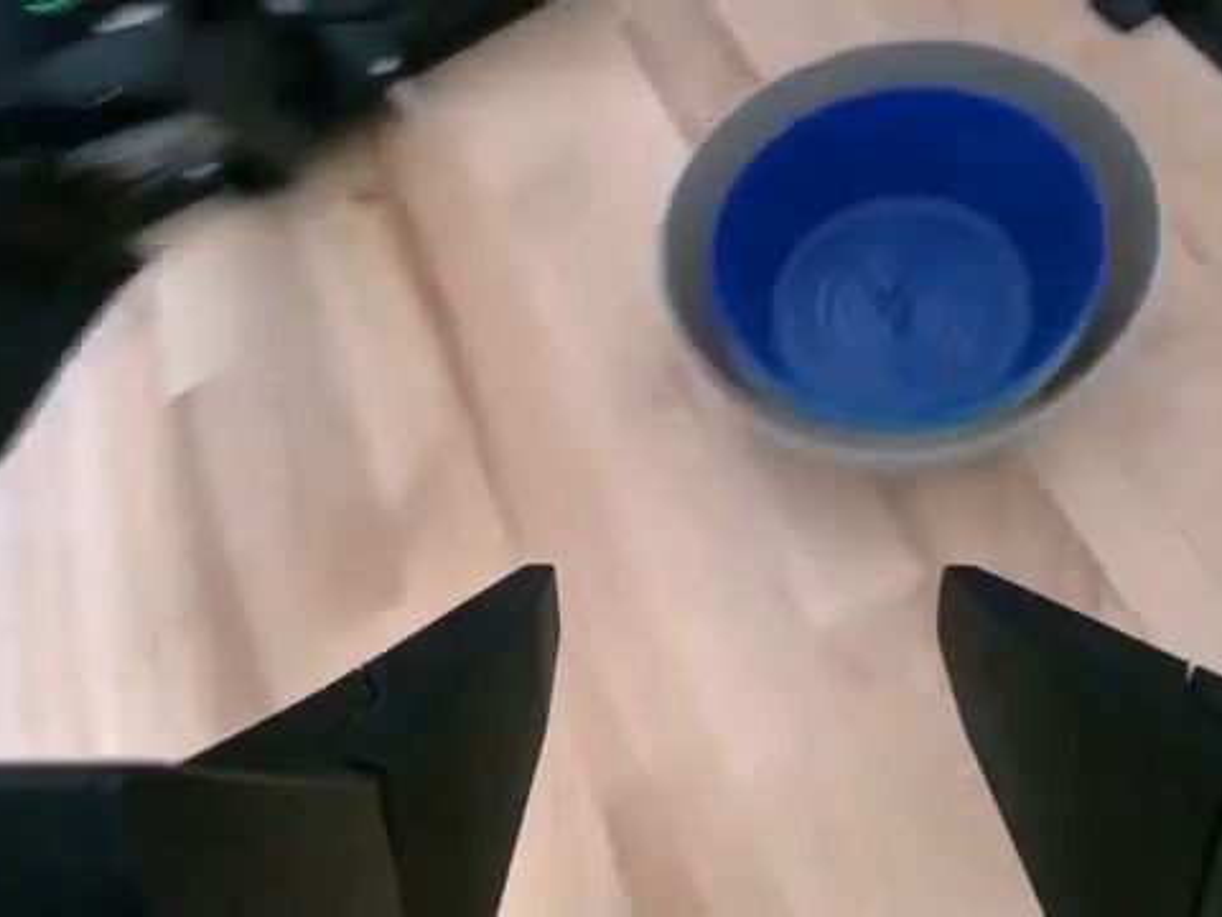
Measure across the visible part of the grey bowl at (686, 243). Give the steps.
Physical size: about 14.8 cm
Edge pixels: (738, 391), (1086, 86)
Size in the image = sqrt((1086 - 738)^2 + (391 - 86)^2) = 463 px
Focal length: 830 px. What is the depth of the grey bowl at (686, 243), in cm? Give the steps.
Distance = focal length * physical size / size in the image = 830 * 14.8 / 463 = 26.5 cm
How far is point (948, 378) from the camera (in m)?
0.283
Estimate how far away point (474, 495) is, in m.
0.332
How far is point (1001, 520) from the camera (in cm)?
28.2
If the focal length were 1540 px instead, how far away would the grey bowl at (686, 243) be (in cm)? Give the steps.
Distance = focal length * physical size / size in the image = 1540 * 14.8 / 463 = 49.2 cm
